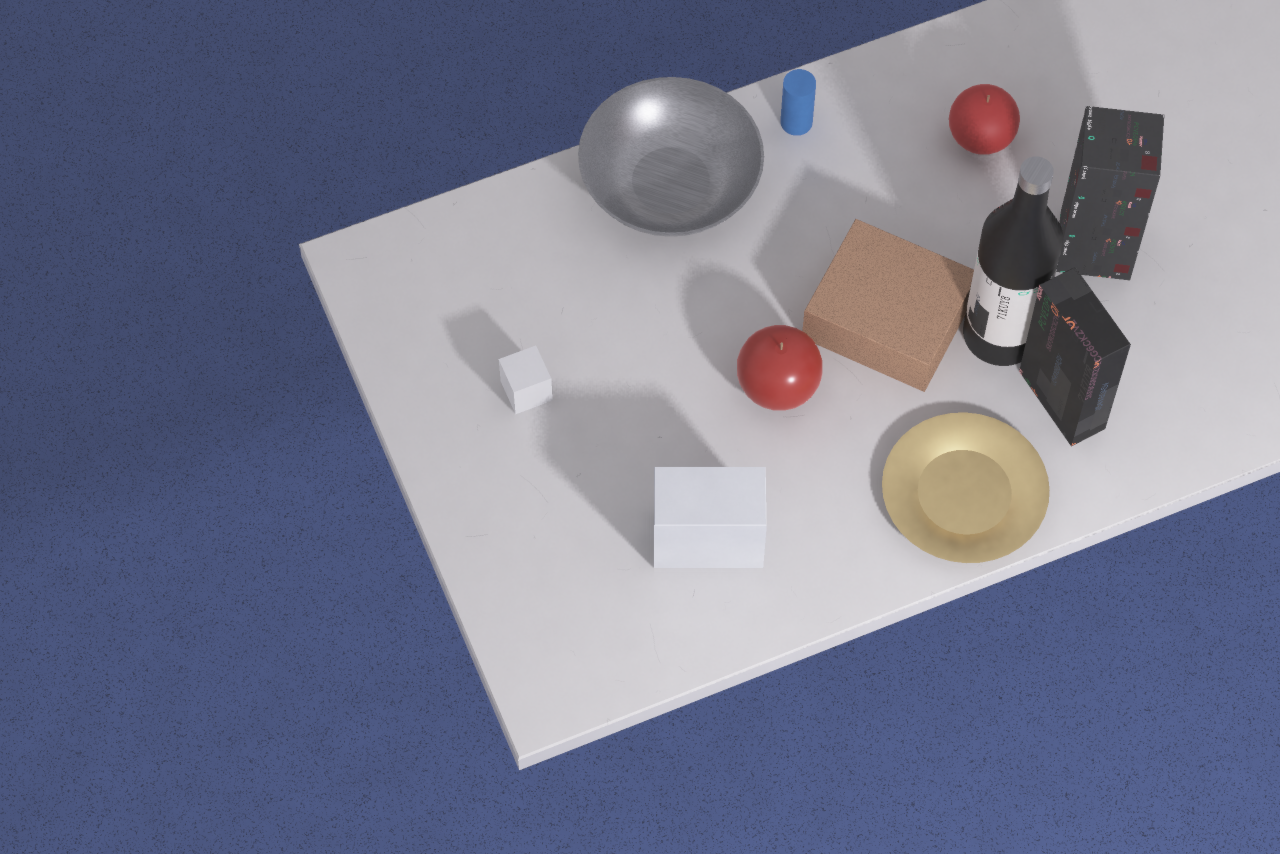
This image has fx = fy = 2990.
> From the camera, how far is the bowl near 671,156?
(a) 1.77 metres
(b) 3.04 metres
(c) 5.21 metres
b
> Which of these two is further from the camera: pixel 652,215, pixel 379,638?
(a) pixel 652,215
(b) pixel 379,638
b
> Would you say the box near 709,517 sits under 3.7 metres away from the camera?
(a) Yes
(b) No
a
